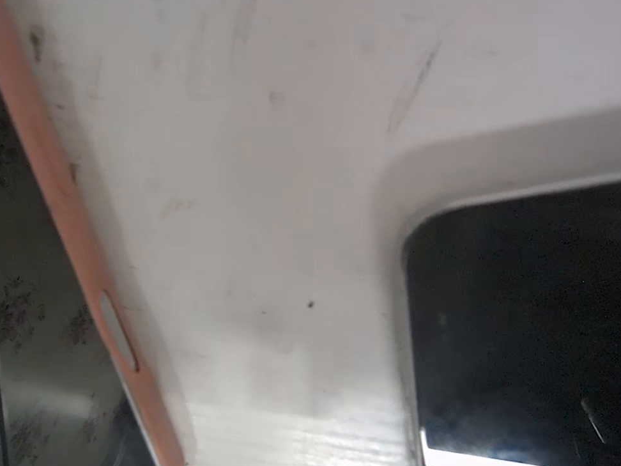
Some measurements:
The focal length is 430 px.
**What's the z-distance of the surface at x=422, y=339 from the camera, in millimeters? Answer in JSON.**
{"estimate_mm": 95}

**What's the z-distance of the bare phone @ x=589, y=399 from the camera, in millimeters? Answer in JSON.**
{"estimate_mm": 98}

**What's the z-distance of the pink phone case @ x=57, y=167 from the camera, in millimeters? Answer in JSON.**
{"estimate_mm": 91}

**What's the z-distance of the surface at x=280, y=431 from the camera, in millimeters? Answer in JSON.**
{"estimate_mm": 110}

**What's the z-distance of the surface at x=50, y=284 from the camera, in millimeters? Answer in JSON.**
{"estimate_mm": 92}

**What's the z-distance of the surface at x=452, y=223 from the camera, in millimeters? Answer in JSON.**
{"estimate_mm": 90}

